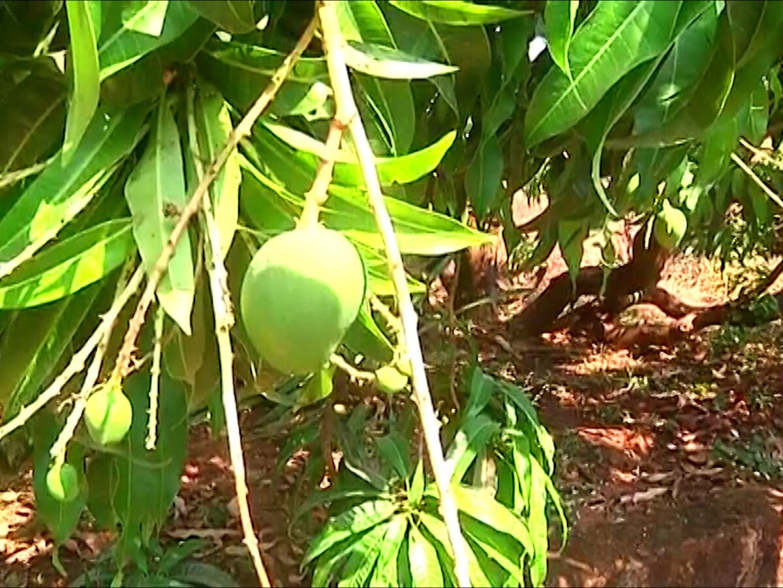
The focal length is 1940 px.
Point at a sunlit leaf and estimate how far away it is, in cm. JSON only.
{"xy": [163, 215], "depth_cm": 134.1}
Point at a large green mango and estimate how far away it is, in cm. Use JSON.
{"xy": [302, 297], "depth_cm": 117.1}
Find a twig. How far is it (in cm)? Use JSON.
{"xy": [199, 196], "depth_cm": 122.2}
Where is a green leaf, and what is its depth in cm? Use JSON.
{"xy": [357, 212], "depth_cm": 139.3}
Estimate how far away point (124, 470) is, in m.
1.78
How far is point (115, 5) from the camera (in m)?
1.27
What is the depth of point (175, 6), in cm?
129.5
